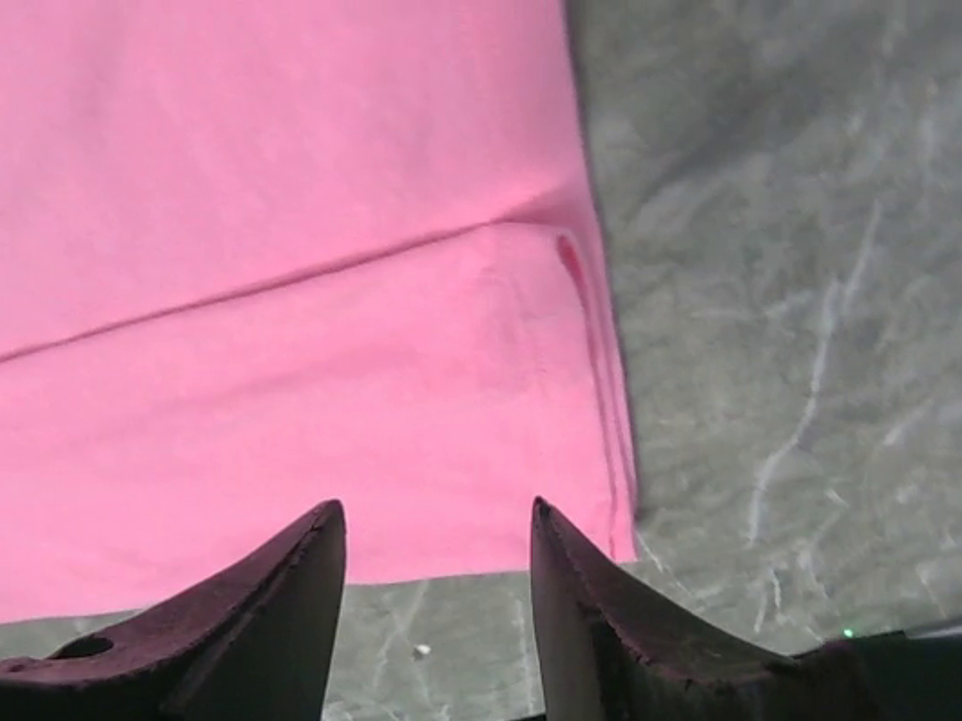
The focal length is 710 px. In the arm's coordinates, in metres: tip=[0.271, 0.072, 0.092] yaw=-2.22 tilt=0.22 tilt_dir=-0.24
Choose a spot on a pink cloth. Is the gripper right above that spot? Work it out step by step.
Pink cloth: at (221, 263)
Spot straight below the gripper: (469, 319)
Gap right in the image ~ -0.073 m
Gap up in the image ~ 0.016 m
Image right, in the arm's axes = (cos(yaw), sin(yaw)) = (cos(-2.22), sin(-2.22)) = (-0.605, -0.797)
Image up, in the arm's axes = (-sin(yaw), cos(yaw)) = (0.797, -0.605)
Move = gap right * image right + gap up * image up = -0.073 * (-0.605, -0.797) + 0.016 * (0.797, -0.605) = (0.057, 0.049) m
New position = tip + move = (0.271, 0.072) + (0.057, 0.049) = (0.328, 0.121) m
Length of the move = sqrt(0.057**2 + 0.049**2) = 0.075 m
Lined up (within 0.02 m)? 0.075 >= 0.02, so no
